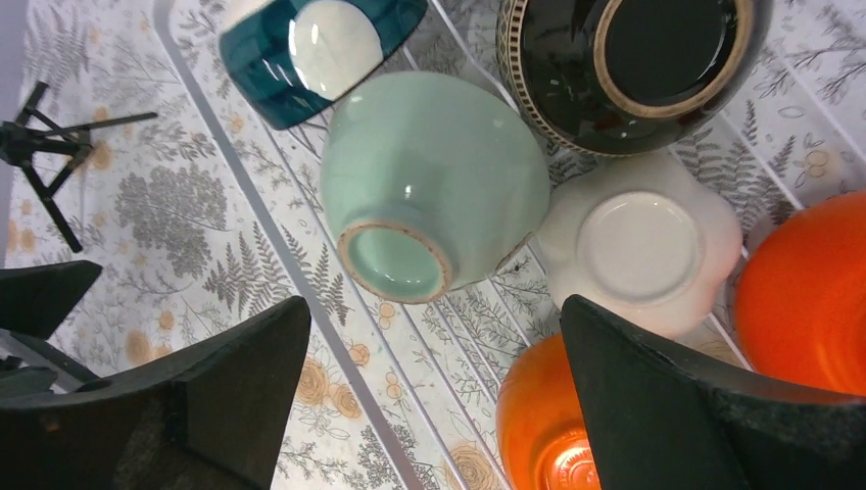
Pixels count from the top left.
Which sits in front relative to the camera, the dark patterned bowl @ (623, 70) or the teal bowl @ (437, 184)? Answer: The dark patterned bowl, I think.
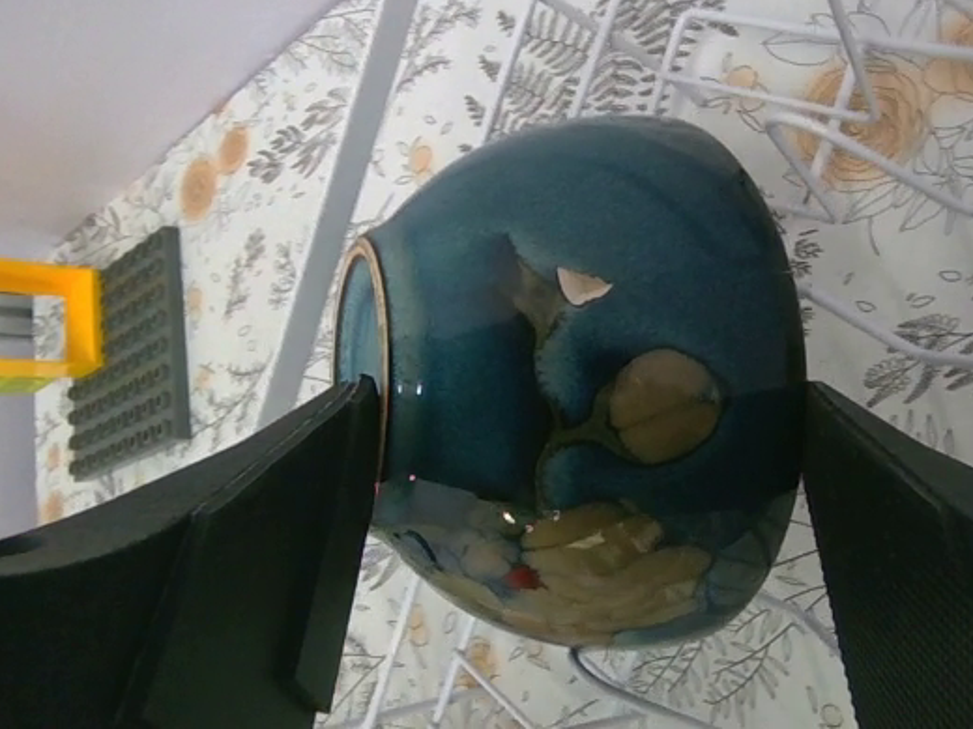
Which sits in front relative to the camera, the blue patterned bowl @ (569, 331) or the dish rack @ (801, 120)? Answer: The blue patterned bowl, I think.
